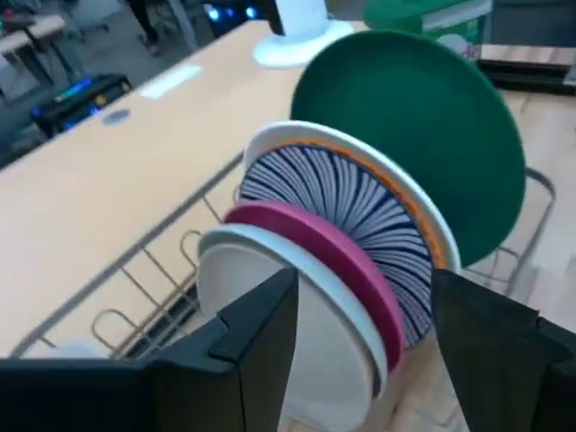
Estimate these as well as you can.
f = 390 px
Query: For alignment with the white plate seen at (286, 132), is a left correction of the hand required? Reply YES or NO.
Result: YES
